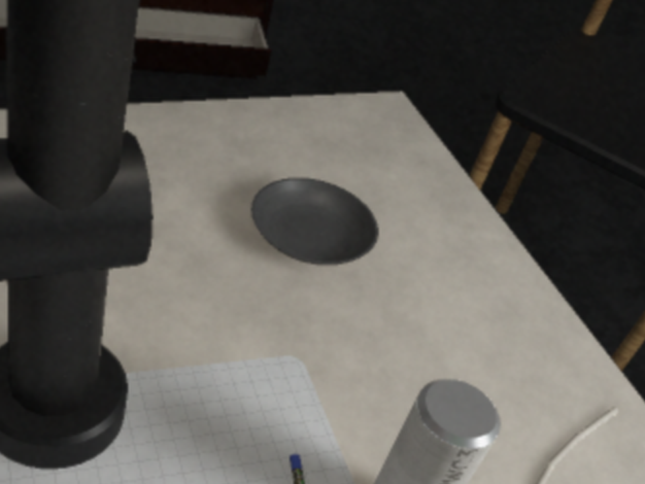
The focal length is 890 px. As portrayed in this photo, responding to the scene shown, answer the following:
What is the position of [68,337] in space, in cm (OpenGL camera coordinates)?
(-15.8, -5.9, -54.2)

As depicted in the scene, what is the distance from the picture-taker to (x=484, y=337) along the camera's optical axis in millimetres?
806

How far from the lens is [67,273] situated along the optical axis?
1.657ft

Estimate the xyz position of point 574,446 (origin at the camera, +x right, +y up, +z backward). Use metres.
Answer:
(0.201, -0.164, -0.730)

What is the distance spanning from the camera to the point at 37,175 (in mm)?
456

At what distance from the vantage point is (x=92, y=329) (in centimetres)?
55.5

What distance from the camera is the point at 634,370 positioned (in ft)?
6.00

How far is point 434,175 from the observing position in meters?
0.98

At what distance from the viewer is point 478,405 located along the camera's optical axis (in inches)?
21.97

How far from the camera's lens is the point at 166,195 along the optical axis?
2.786ft

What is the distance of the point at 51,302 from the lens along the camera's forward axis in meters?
0.52
